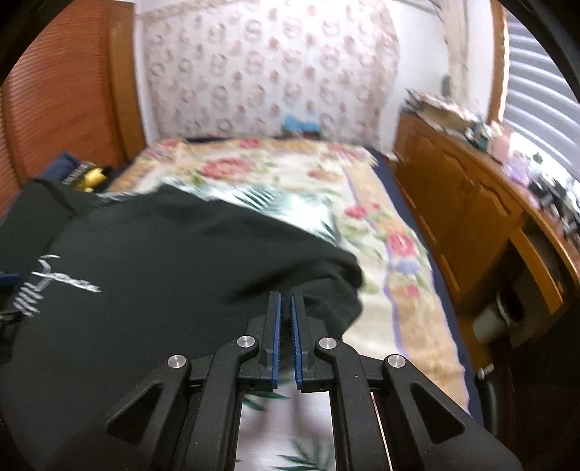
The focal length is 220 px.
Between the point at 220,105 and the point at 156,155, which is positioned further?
the point at 220,105

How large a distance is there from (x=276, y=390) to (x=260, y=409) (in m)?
0.018

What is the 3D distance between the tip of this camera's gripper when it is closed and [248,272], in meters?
0.072

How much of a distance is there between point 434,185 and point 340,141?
3.101 feet

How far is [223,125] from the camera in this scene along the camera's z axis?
5.980 feet

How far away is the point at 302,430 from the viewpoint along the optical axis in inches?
4.23

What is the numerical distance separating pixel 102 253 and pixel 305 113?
6.242ft

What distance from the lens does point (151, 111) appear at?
1692 millimetres

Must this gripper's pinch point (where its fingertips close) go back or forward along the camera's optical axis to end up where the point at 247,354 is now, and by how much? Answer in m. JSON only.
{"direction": "back", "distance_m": 0.061}

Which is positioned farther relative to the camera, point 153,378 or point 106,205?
point 106,205

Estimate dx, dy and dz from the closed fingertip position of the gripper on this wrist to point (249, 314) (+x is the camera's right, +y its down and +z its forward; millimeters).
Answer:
(-28, 20, 35)

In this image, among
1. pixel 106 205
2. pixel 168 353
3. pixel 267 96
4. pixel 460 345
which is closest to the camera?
pixel 168 353

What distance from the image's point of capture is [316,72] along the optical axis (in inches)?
57.23

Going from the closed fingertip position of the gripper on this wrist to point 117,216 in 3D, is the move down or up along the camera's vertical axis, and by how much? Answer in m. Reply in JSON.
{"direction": "up", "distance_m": 0.074}

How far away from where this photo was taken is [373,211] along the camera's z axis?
2.481 feet

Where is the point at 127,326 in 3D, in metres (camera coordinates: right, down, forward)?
(-0.140, 0.077, 0.153)

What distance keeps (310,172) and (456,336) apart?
85.2 cm

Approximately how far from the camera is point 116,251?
8.83 inches

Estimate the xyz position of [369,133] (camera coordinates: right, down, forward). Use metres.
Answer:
(0.756, -0.950, 1.723)

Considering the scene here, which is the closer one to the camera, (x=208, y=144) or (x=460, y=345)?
(x=460, y=345)

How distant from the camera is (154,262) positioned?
0.694 ft

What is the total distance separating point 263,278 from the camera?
187 mm

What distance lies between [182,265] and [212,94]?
2011 mm

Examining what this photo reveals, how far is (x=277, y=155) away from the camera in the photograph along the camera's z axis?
3.688 ft

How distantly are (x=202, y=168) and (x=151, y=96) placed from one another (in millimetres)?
1499

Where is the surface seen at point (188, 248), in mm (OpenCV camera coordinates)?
(-101, 8, 223)

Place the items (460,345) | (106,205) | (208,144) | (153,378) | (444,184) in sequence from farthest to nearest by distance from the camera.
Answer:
(208,144) > (444,184) > (460,345) > (106,205) > (153,378)
